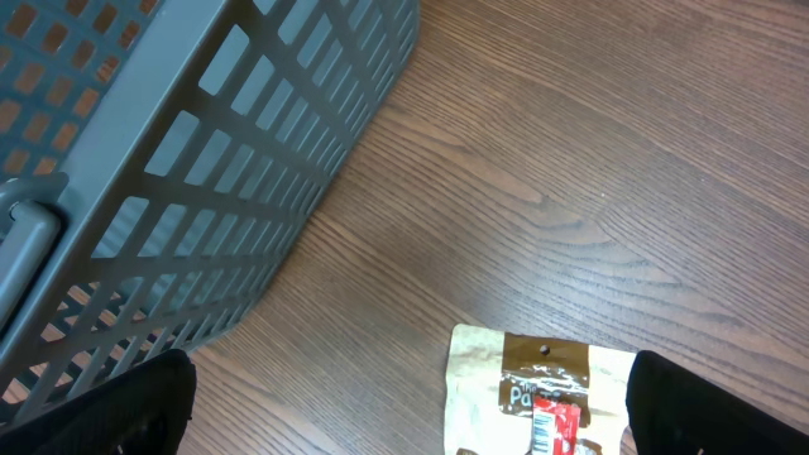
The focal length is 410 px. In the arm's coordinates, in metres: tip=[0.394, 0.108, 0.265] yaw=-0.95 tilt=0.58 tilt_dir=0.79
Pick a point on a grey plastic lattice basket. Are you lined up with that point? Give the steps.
Grey plastic lattice basket: at (218, 121)
Going straight down, the gripper lands at: (439, 300)
Gap right in the image ≈ -0.082 m
Gap up in the image ≈ 0.083 m
Image right, in the arm's axes = (cos(yaw), sin(yaw)) = (cos(-0.95), sin(-0.95)) = (0.582, -0.813)
Image up, in the arm's axes = (-sin(yaw), cos(yaw)) = (0.813, 0.582)
Move = gap right × image right + gap up × image up = -0.082 × (0.582, -0.813) + 0.083 × (0.813, 0.582) = (0.020, 0.115) m
New position = tip + move = (0.394, 0.108) + (0.020, 0.115) = (0.414, 0.223) m
Length of the move = √(0.020² + 0.115²) = 0.117 m
Lined up (within 0.02 m)? 0.117 ≥ 0.02, so no
